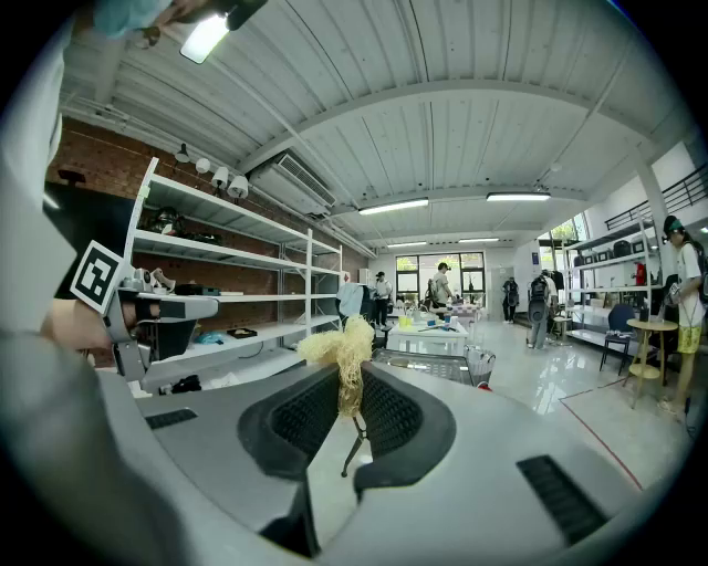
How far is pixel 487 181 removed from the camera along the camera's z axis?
2.11 metres

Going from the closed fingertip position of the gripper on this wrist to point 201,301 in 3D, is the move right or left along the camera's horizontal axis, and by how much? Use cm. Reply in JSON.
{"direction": "left", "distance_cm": 19.0}

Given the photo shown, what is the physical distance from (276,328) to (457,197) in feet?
11.39

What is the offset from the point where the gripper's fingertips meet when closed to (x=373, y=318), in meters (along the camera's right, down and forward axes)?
(0.238, 0.375, 1.637)

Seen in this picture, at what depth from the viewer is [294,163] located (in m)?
1.78

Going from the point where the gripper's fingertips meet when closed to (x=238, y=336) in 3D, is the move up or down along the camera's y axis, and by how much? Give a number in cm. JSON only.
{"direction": "down", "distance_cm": 52.1}

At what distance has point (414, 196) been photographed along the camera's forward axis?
8.993 ft

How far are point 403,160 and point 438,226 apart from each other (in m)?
2.70

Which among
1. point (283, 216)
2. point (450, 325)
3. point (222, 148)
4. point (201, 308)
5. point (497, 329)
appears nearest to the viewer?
point (201, 308)

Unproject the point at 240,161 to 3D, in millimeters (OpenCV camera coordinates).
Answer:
(-1564, -1652, 1801)

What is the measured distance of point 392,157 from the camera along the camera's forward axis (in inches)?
77.59

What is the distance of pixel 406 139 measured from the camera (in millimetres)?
1635

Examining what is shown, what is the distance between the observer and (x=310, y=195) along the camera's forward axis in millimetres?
2486

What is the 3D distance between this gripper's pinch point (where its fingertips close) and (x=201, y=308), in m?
0.20

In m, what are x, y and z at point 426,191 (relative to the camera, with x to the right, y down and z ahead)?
(1.340, -1.566, 2.645)

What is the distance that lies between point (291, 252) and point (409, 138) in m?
2.49

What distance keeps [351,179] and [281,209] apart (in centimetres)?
129.0

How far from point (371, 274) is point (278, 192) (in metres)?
4.42

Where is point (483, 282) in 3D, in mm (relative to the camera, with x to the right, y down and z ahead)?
(4598, 123, 4907)

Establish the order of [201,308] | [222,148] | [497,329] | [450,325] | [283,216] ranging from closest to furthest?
[201,308], [450,325], [222,148], [283,216], [497,329]

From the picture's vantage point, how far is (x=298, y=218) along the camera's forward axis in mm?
3023

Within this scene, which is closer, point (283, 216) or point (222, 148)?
point (222, 148)

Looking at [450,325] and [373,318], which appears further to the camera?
[373,318]

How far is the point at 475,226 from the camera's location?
3.78m

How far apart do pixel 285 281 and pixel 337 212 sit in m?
1.77

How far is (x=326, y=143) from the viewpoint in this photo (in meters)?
1.74
